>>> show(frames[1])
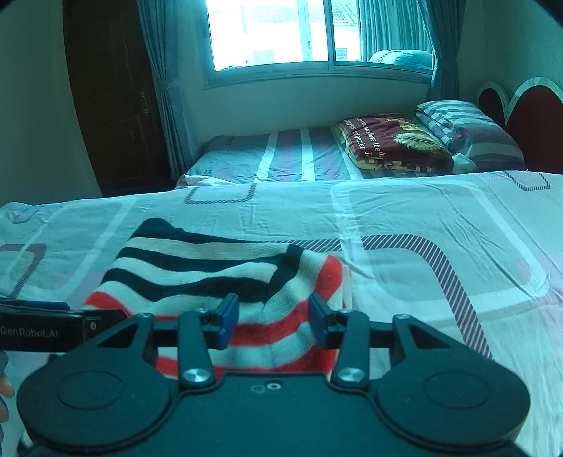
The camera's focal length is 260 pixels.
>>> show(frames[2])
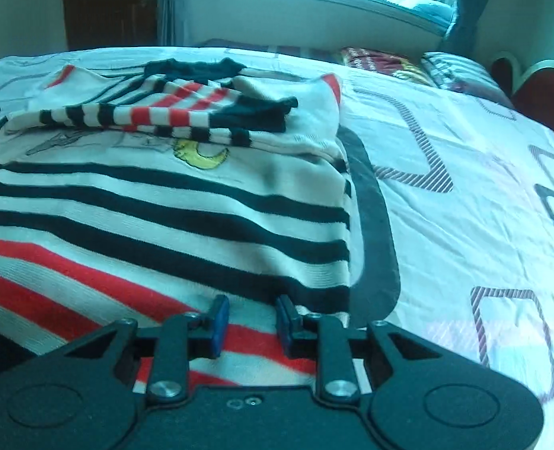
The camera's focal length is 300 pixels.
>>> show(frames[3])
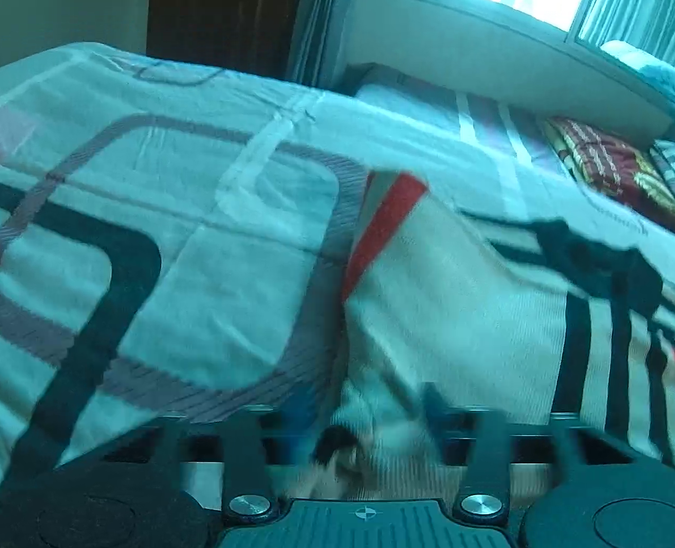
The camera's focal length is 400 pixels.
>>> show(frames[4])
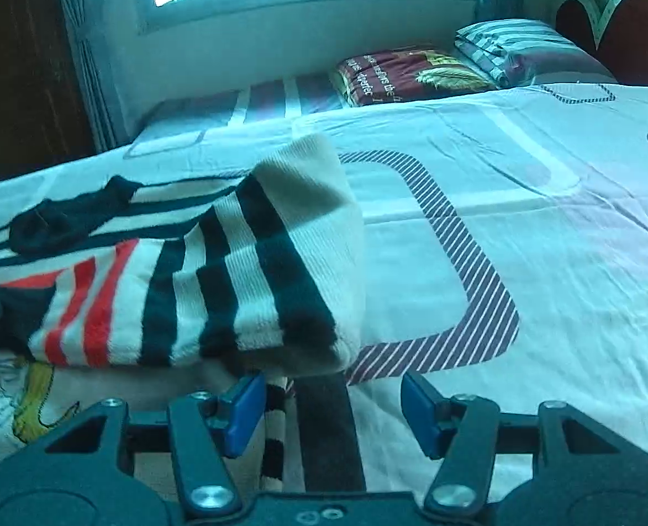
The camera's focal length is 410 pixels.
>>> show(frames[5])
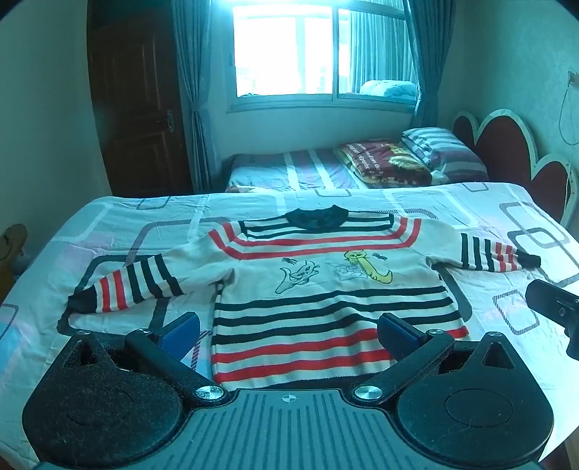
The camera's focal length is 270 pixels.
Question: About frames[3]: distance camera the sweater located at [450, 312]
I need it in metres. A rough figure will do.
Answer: That's 0.2m.

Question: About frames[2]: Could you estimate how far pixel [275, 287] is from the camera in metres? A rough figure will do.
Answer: I'd estimate 0.2m.

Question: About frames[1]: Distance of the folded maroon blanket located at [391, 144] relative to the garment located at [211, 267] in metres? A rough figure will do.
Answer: Close to 1.1m.

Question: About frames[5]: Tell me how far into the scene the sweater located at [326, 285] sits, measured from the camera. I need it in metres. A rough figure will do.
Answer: About 0.5m from the camera.

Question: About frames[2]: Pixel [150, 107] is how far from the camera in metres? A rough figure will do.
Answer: Approximately 0.3m.

